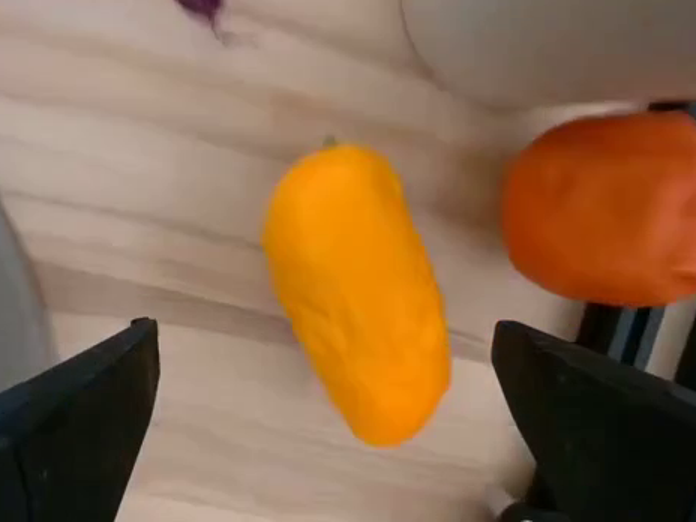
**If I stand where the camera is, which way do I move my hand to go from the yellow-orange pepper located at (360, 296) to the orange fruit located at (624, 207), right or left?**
right

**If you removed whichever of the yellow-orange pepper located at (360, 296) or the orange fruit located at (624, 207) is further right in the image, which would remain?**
the yellow-orange pepper

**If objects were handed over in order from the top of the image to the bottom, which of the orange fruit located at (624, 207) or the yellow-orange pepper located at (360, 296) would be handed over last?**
the yellow-orange pepper

